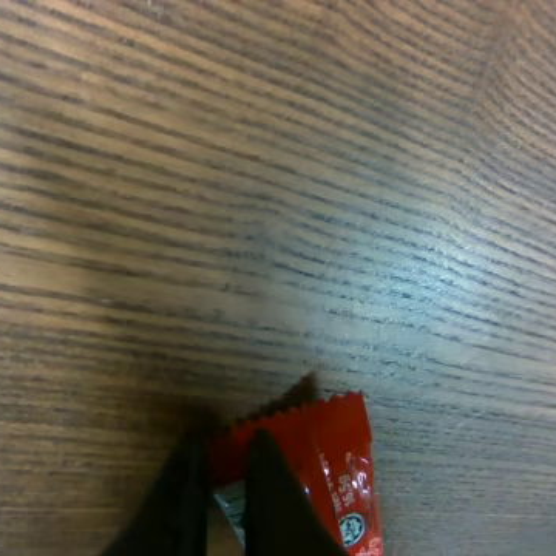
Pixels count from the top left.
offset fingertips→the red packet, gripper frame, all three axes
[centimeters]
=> right: 2.0, up: 0.2 and forward: 0.4
